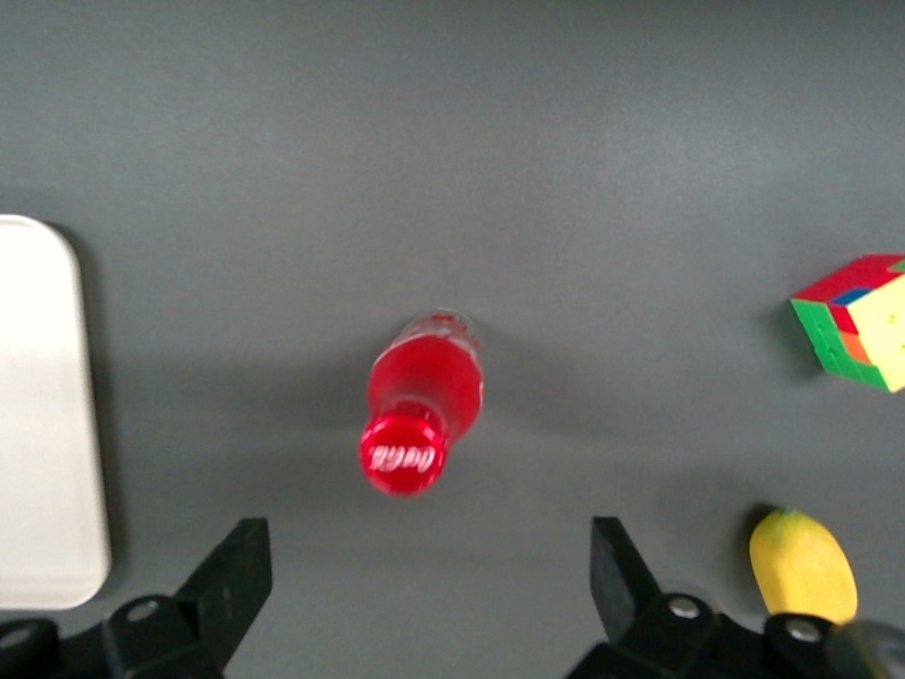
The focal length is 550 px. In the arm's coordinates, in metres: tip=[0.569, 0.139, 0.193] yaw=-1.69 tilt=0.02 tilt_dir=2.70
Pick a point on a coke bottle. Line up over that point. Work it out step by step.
Coke bottle: pixel (426, 385)
Spot straight below the gripper: (429, 498)
Offset right in the picture ≈ -0.002 m
Offset up in the picture ≈ 0.029 m
Picture right, in the arm's axes = (cos(yaw), sin(yaw)) = (cos(-1.69), sin(-1.69)) = (-0.119, -0.993)
Picture up, in the arm's axes = (-sin(yaw), cos(yaw)) = (0.993, -0.119)
Move = offset right × picture right + offset up × picture up = -0.002 × (-0.119, -0.993) + 0.029 × (0.993, -0.119) = (0.029, -0.001) m
Target = tip + move = (0.569, 0.139) + (0.029, -0.001) = (0.598, 0.138) m
Distance to move = √(0.029² + (-0.001)²) = 0.029 m
Lined up already (within 0.02 m)? 0.029 ≥ 0.02, so no
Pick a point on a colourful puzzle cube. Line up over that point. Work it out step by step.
Colourful puzzle cube: pixel (850, 311)
Spot straight below the gripper: (429, 498)
Offset right in the picture ≈ 0.222 m
Offset up in the picture ≈ 0.043 m
Picture right, in the arm's axes = (cos(yaw), sin(yaw)) = (cos(-1.69), sin(-1.69)) = (-0.119, -0.993)
Picture up, in the arm's axes = (-sin(yaw), cos(yaw)) = (0.993, -0.119)
Move = offset right × picture right + offset up × picture up = 0.222 × (-0.119, -0.993) + 0.043 × (0.993, -0.119) = (0.016, -0.226) m
Target = tip + move = (0.569, 0.139) + (0.016, -0.226) = (0.585, -0.087) m
Distance to move = √(0.016² + (-0.226)²) = 0.227 m
Lined up already (within 0.02 m)? 0.227 ≥ 0.02, so no
